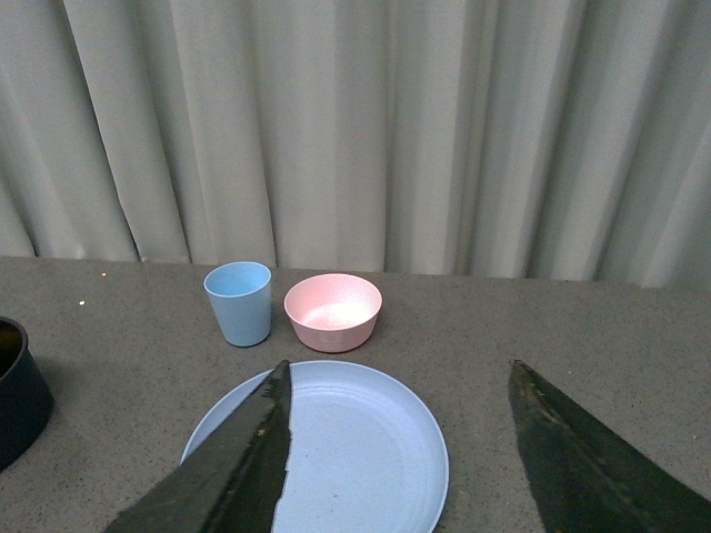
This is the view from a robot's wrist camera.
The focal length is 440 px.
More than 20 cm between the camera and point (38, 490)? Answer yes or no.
Yes
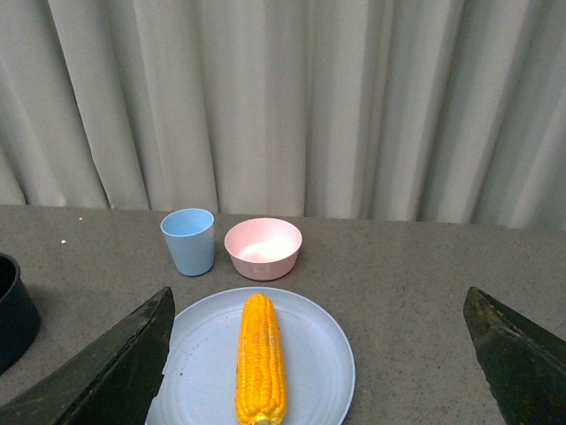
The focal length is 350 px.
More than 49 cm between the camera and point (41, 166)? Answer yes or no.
Yes
